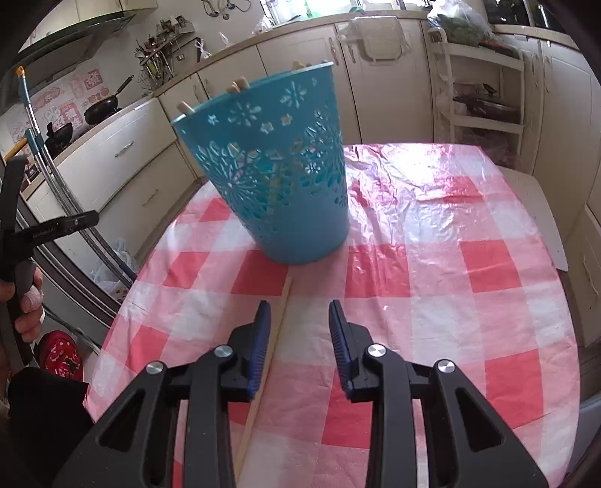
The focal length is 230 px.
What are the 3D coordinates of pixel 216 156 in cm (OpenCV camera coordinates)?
(-5.3, -6.0, 13.2)

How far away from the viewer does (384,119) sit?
901mm

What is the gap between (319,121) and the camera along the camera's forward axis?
132mm

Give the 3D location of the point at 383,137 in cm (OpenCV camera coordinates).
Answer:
(40.4, -55.4, 97.6)

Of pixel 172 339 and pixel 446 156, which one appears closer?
pixel 172 339

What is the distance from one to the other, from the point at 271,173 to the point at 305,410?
0.159 metres

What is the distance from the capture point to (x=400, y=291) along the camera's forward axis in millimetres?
171

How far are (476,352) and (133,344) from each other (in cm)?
32.8

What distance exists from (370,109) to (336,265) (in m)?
0.990

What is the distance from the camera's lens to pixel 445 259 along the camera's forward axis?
0.579 ft

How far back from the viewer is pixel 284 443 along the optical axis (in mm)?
113

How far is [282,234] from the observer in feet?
0.616

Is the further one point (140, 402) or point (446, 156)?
point (446, 156)

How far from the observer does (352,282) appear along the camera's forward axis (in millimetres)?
191

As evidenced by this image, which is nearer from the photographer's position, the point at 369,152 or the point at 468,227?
the point at 468,227

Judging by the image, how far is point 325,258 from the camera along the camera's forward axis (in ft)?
0.710

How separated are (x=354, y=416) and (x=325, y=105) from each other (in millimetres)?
202

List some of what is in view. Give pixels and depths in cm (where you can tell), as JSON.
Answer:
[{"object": "red-and-white checked tablecloth", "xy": [450, 300], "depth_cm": 15.1}, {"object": "blue perforated basket", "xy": [278, 180], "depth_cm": 14.8}, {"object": "white shelf rack", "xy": [487, 124]}]
